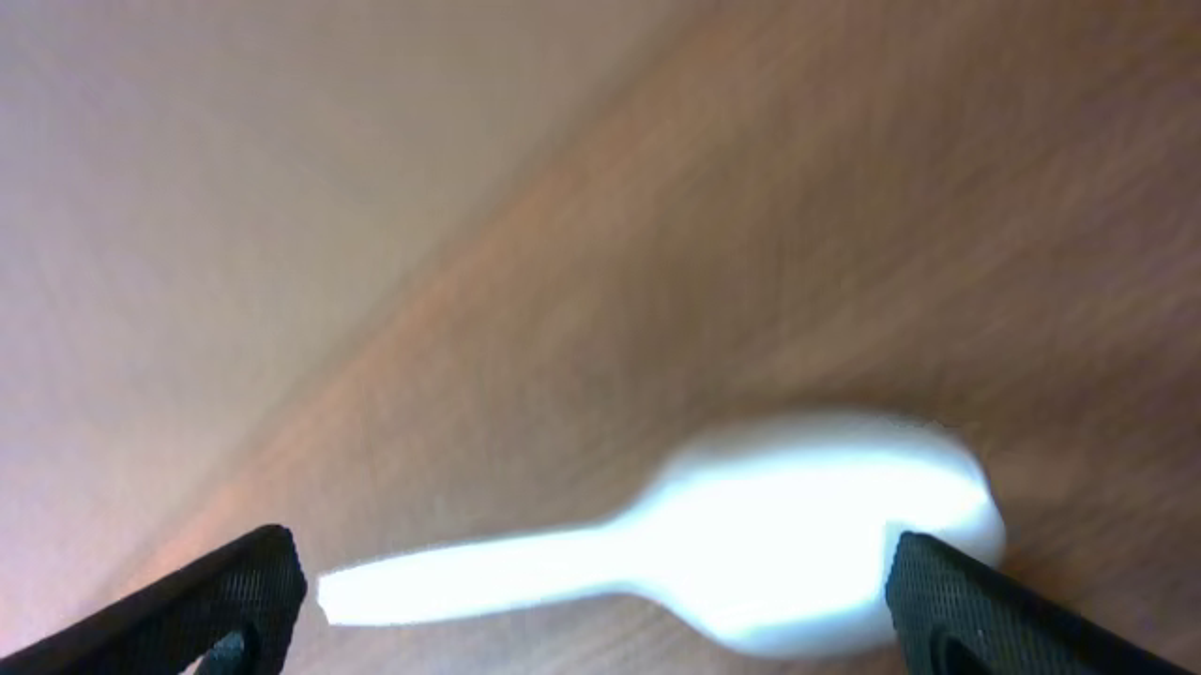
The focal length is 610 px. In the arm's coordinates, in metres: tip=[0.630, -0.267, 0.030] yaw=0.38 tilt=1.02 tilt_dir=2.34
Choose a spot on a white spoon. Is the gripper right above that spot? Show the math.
White spoon: pixel (753, 542)
Going straight down, the gripper lands at: (695, 580)
Offset right in the image ≈ 0.012 m
Offset up in the image ≈ 0.006 m
Image right, in the arm's axes = (cos(yaw), sin(yaw)) = (cos(0.38), sin(0.38)) = (0.929, 0.371)
Image up, in the arm's axes = (-sin(yaw), cos(yaw)) = (-0.371, 0.929)
Move = offset right * image right + offset up * image up = 0.012 * (0.929, 0.371) + 0.006 * (-0.371, 0.929) = (0.009, 0.010) m
Target = tip + move = (0.630, -0.267) + (0.009, 0.010) = (0.639, -0.257) m
Distance to move = sqrt(0.009^2 + 0.010^2) = 0.013 m
Lined up (within 0.02 m)? 0.013 < 0.02, so yes
